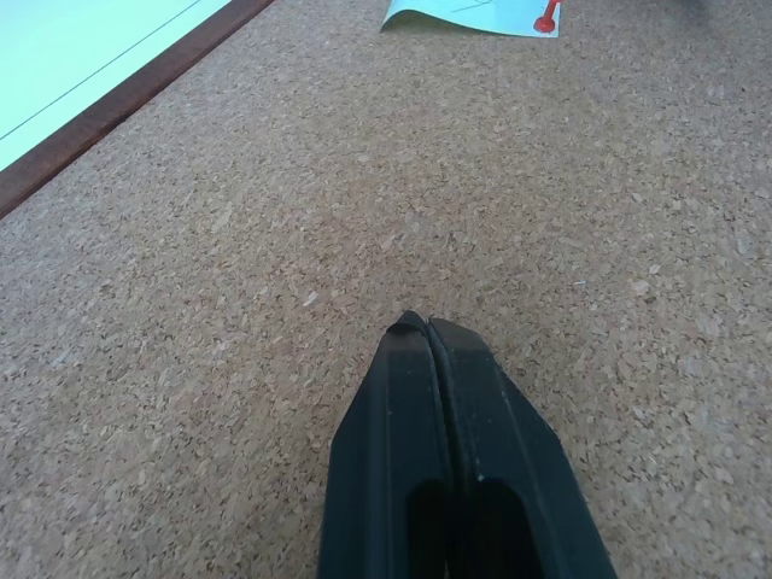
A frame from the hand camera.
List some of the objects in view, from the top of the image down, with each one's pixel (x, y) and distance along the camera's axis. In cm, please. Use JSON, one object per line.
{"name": "red push pin", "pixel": [544, 24], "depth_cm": 18.5}
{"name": "brown cork board", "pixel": [193, 309], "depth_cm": 11.9}

